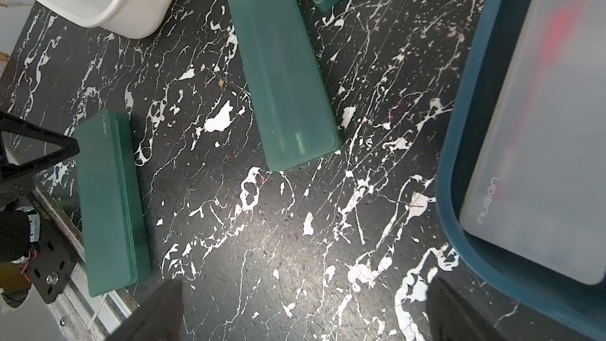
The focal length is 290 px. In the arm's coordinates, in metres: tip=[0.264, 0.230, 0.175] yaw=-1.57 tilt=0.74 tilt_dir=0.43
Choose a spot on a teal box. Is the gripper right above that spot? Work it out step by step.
Teal box: at (457, 145)
Where the gripper would land: (375, 231)
Error right in the image: about 0.059 m
Error up in the image: about 0.056 m
Image right, in the arm's axes = (cos(yaw), sin(yaw)) = (cos(-1.57), sin(-1.57)) = (0.001, -1.000)
Image up, in the arm's axes = (-sin(yaw), cos(yaw)) = (1.000, 0.001)
Move = error right * image right + error up * image up = 0.059 * (0.001, -1.000) + 0.056 * (1.000, 0.001) = (0.056, -0.059) m
New position = tip + move = (0.264, 0.230) + (0.056, -0.059) = (0.320, 0.171) m
Distance to move = sqrt(0.056^2 + (-0.059)^2) = 0.081 m
Lined up (within 0.02 m)? 0.081 >= 0.02, so no
